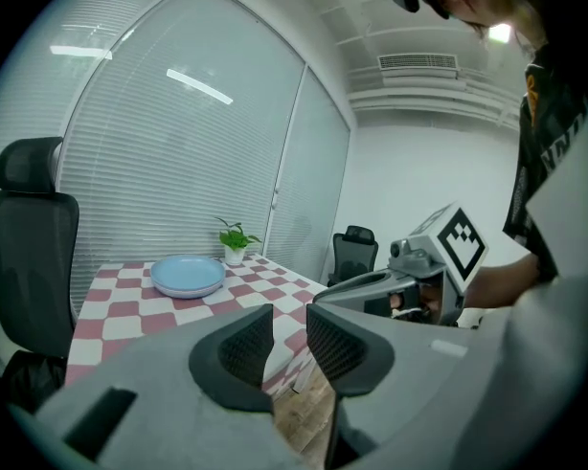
Guess how far the spot at pixel (177,193) is from the lens.
Answer: 51.0 cm
Please tell me the depth of the spot at pixel (325,108) as seen from the camera.
Answer: 114.5 cm
Camera-wise, the spot at pixel (169,130) or the spot at pixel (275,229), which is closer?
Answer: the spot at pixel (169,130)
Which is more close to camera, the spot at pixel (401,130) or the spot at pixel (156,243)?
Answer: the spot at pixel (156,243)
